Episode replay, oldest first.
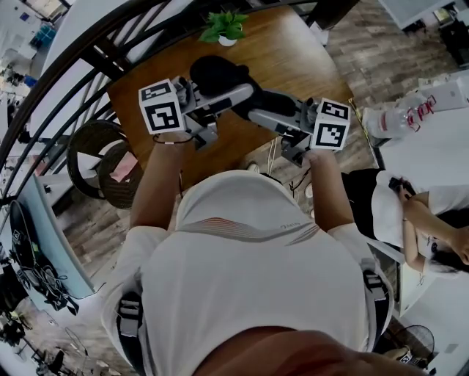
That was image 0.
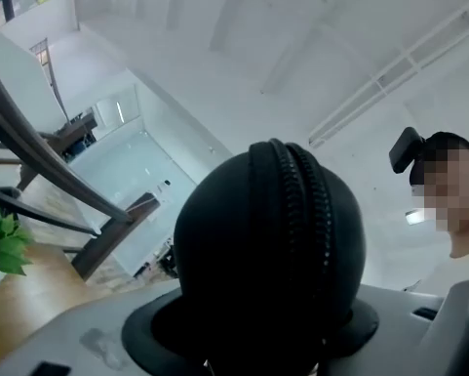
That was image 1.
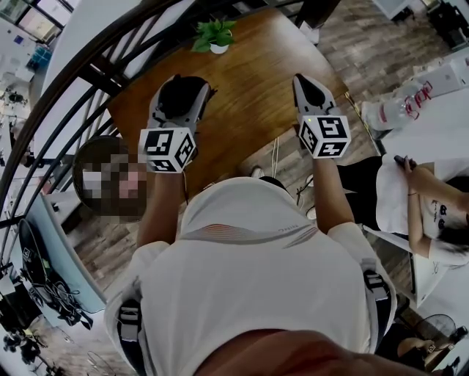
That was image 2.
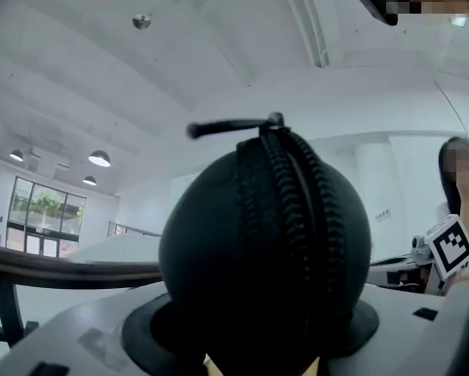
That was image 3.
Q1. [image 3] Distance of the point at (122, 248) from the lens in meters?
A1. I'd say 1.45 m.

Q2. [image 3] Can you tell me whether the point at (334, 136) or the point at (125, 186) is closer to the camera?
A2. Closer: the point at (334, 136)

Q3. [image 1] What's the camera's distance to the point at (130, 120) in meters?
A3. 2.91 m, roughly.

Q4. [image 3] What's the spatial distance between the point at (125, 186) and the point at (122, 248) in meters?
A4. I'd say 3.63 m.

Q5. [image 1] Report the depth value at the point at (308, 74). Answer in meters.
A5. Its depth is about 1.66 m.

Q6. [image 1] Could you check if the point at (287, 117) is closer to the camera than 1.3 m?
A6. No.

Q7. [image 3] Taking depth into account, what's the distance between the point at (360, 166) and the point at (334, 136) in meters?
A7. Looks like 1.80 m.

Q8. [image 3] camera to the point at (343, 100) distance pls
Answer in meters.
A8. 1.24 m, roughly.

